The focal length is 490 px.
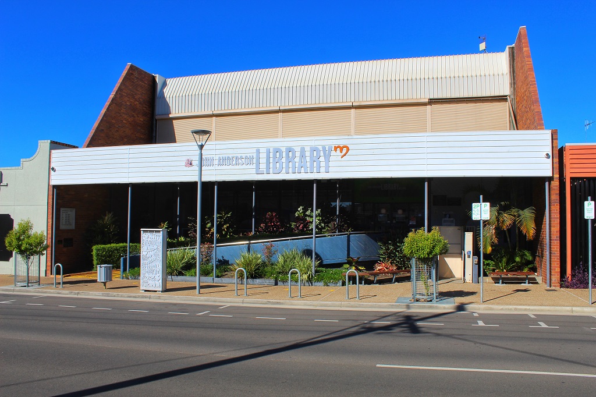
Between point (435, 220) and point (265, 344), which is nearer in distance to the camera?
point (265, 344)

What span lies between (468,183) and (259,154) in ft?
36.4

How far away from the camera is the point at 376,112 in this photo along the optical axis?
24688mm

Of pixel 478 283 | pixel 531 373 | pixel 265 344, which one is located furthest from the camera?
pixel 478 283

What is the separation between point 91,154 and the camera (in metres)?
21.2

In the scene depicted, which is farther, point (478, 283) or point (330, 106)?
point (330, 106)

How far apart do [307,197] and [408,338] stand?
54.8ft

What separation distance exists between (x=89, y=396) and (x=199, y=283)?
983 centimetres

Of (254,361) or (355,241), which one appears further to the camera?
(355,241)

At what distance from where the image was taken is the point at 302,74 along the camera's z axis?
87.3 feet

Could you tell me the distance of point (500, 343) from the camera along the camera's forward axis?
8812 mm

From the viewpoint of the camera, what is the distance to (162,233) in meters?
16.3

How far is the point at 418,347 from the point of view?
8609 millimetres

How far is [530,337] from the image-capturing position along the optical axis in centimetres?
929

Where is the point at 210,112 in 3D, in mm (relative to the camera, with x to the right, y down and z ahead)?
(-4790, -4726, 26719)

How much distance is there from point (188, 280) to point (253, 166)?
517cm

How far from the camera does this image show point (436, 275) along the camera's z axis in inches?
639

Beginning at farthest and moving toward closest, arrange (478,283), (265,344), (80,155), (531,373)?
(80,155), (478,283), (265,344), (531,373)

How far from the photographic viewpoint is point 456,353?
8102mm

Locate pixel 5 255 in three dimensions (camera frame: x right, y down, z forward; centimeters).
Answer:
(-1397, 274, 2319)

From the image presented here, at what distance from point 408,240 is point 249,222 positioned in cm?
1406

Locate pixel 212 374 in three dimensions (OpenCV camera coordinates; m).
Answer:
(-1.21, 2.49, 6.89)

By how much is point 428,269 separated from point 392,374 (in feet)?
25.2
